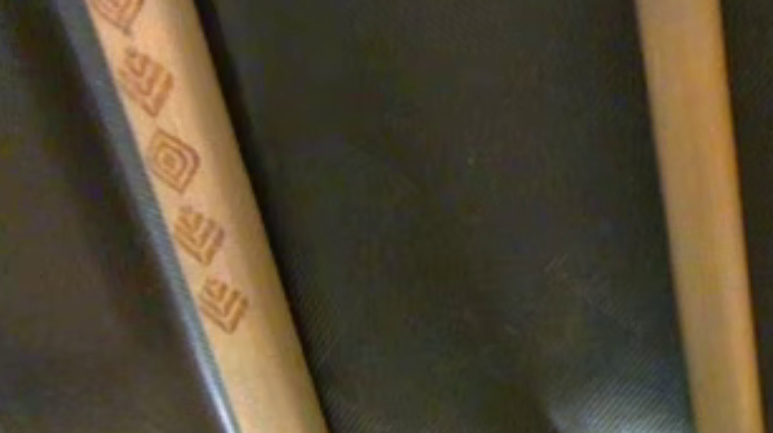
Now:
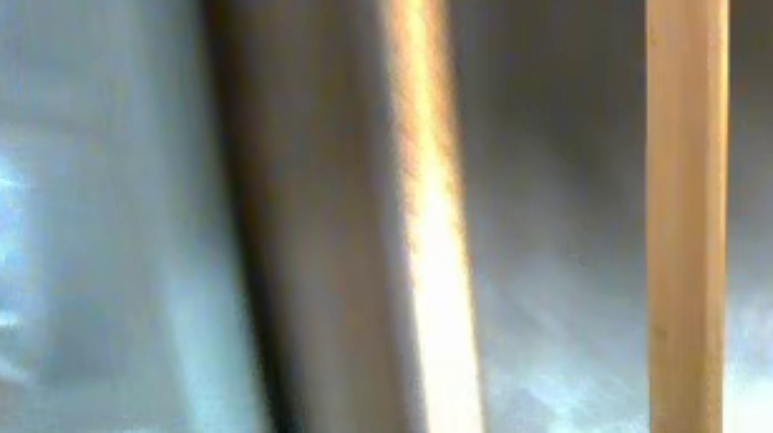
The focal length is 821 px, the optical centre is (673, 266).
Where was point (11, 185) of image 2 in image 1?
out of view
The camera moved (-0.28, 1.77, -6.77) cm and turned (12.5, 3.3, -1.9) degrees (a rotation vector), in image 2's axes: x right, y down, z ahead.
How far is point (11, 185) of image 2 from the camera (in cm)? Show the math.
Match in image 1: out of view, so can't triangulate
Depth by eye ≈ 13.5 cm
